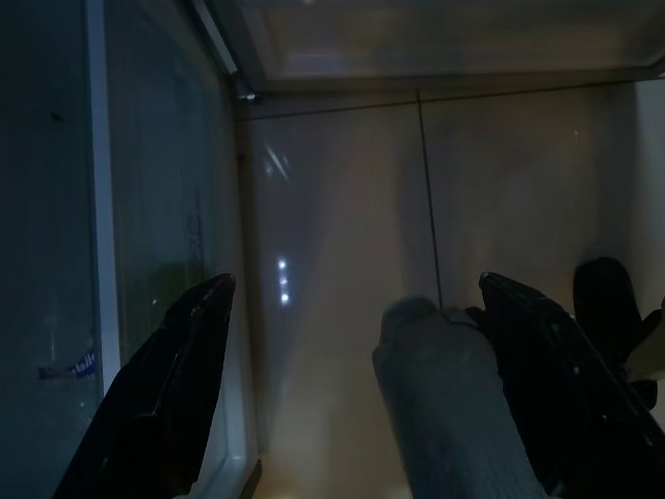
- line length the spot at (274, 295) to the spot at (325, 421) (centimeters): 17.6
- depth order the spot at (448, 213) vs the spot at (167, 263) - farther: spot at (448, 213)
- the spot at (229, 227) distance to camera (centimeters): 51.2
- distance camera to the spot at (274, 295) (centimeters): 55.4
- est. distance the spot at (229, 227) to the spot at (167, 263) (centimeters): 17.1
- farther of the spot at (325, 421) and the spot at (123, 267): spot at (325, 421)
